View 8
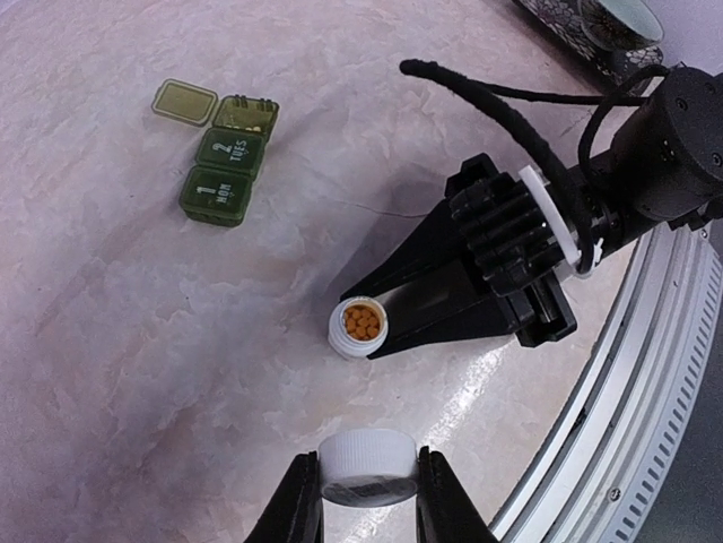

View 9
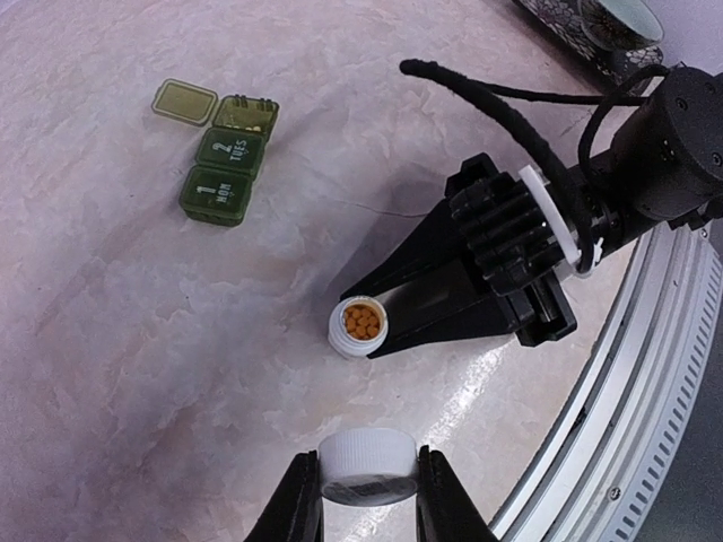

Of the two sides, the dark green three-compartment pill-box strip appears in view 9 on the left.
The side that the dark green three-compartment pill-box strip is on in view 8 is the left.
